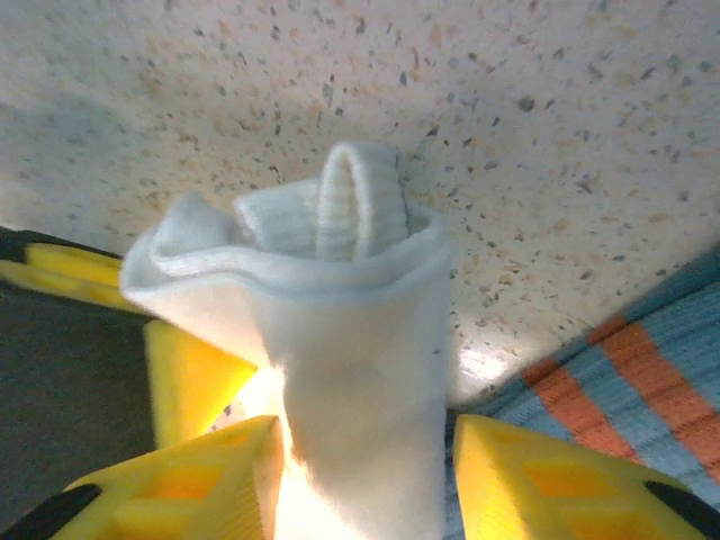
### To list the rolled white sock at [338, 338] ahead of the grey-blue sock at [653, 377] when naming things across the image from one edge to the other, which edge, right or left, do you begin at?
Left.

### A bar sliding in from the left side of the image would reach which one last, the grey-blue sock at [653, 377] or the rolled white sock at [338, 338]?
The grey-blue sock.

